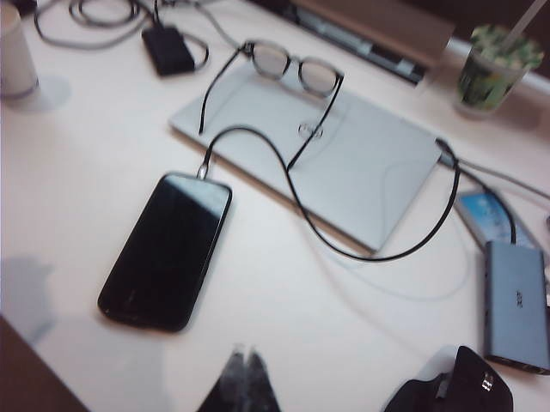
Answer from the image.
To reach the phone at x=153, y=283, the cup would have to move horizontally in the image, toward the right.
the on-screen vertical direction for getting the phone to the cup is up
